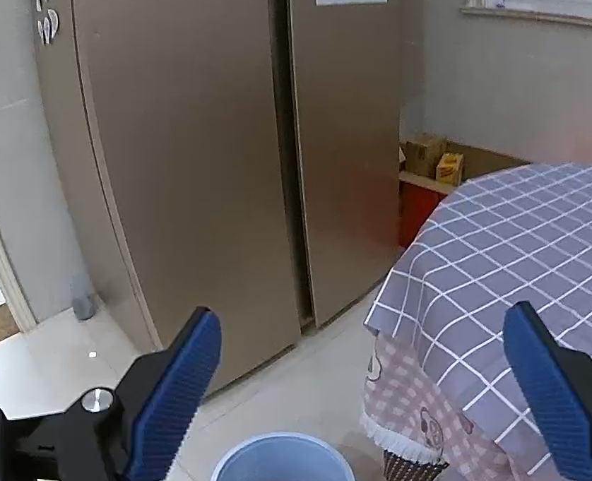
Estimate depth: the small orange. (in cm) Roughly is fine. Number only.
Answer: Not in this picture.
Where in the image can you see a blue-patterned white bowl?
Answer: No blue-patterned white bowl in this image.
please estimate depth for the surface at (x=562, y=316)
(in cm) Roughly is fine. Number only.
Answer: 31
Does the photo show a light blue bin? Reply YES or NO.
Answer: YES.
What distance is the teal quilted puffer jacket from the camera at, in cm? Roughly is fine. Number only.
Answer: Teal quilted puffer jacket not found.
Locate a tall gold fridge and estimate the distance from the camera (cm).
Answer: (x=188, y=63), 77 centimeters
